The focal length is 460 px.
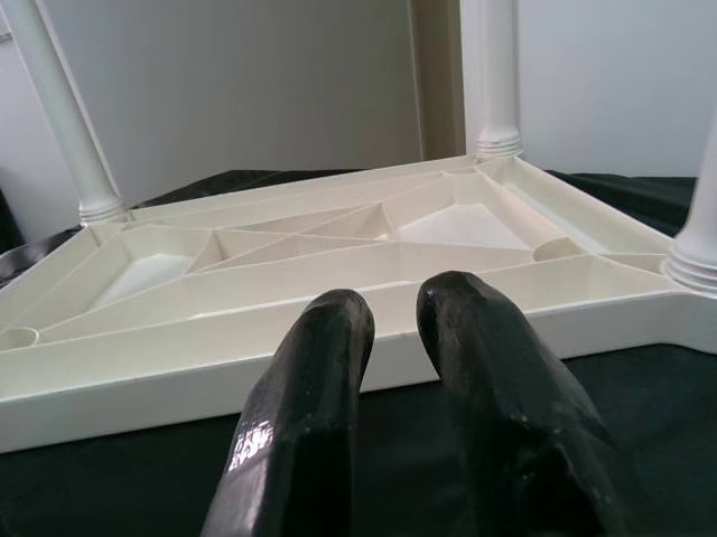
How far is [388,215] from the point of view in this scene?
1.303 ft

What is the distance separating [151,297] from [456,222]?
252 millimetres

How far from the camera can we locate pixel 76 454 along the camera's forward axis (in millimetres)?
211

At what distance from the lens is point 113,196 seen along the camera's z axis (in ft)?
1.59

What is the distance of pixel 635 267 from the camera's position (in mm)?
237

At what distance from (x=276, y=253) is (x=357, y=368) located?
0.26m

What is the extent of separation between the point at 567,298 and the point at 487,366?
0.610 feet

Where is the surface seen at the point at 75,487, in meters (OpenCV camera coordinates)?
(-0.122, 0.096, 0.195)

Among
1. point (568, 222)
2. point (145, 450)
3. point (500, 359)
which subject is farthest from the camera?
point (568, 222)

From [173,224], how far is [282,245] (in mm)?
176

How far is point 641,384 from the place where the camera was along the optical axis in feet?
0.64

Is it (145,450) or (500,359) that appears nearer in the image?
(500,359)

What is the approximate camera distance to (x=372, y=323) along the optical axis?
0.10 meters

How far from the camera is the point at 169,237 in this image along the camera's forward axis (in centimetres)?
42.1

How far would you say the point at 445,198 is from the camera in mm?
436

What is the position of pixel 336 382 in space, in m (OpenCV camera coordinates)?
(-0.003, 0.017, 0.066)

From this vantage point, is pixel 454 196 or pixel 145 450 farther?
pixel 454 196

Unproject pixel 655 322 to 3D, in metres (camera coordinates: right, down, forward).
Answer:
(0.137, 0.028, 0.211)

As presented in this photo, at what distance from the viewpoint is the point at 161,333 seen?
229 millimetres

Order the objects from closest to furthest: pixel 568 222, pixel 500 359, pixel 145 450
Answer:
pixel 500 359
pixel 145 450
pixel 568 222

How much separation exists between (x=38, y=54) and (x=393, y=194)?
0.35 meters

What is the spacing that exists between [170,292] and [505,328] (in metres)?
0.26

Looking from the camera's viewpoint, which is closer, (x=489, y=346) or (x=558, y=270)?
(x=489, y=346)
